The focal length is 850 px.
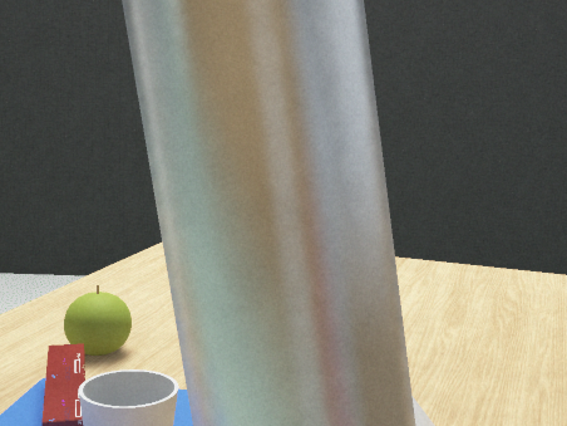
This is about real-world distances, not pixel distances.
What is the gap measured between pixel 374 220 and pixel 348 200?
0.039 feet

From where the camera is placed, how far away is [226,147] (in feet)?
0.70

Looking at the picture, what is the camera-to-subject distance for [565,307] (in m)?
1.24

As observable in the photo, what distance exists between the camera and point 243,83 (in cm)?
21.1

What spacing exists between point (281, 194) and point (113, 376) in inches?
19.60

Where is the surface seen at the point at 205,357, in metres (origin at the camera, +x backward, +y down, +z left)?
(-0.233, 0.040, 0.022)

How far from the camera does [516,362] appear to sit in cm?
100.5

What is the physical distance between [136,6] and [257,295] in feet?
0.27

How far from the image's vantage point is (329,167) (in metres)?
0.22

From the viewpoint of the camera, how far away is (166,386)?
670mm

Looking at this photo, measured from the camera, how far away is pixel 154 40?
0.22 meters

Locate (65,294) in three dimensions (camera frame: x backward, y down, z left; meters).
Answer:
(-1.216, 0.117, 0.311)

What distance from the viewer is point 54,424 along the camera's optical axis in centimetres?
71.3

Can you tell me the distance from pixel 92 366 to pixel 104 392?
287mm

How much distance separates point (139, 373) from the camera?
2.232 feet

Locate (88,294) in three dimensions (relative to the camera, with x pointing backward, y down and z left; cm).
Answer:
(-97.6, 9.4, 22.4)
